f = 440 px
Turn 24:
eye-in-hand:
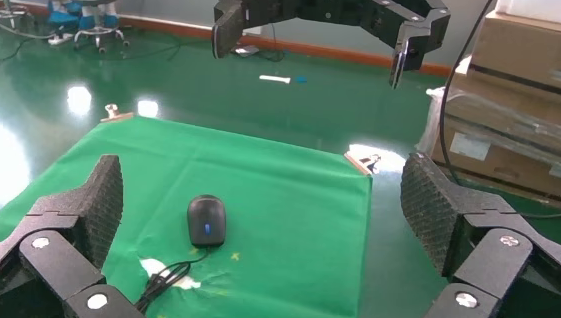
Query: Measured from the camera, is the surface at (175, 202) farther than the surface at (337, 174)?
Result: nope
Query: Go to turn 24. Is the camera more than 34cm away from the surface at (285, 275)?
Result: yep
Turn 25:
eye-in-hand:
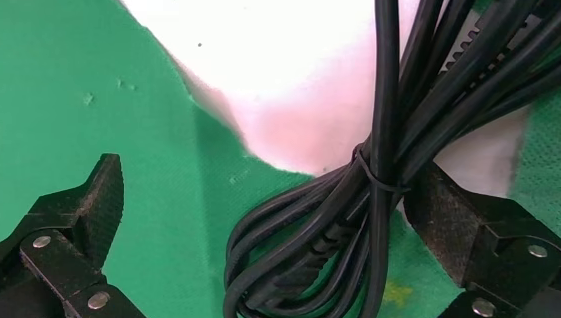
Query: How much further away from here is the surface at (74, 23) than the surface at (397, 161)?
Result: 6.6cm
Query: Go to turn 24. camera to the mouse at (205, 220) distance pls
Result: 66.6cm
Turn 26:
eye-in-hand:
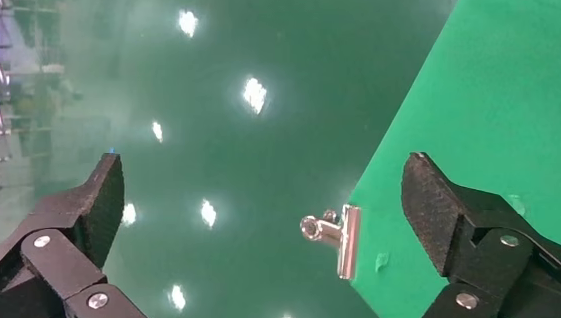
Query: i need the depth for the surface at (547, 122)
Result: 31.2cm
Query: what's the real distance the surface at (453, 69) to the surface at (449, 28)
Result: 3.2cm
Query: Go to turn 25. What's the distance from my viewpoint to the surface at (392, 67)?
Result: 13.2cm
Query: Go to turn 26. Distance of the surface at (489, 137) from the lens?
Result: 34.1cm
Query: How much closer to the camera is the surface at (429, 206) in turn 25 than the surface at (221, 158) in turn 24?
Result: 71.9cm
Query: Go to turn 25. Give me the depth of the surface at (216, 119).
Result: 19.2cm
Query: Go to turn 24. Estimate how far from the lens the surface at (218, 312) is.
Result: 58.7cm
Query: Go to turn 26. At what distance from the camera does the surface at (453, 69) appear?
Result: 35.2cm
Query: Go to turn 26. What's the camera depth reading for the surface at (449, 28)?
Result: 34.8cm
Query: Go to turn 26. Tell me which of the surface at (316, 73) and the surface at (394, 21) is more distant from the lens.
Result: the surface at (316, 73)
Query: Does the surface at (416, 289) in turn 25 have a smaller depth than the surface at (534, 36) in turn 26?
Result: yep
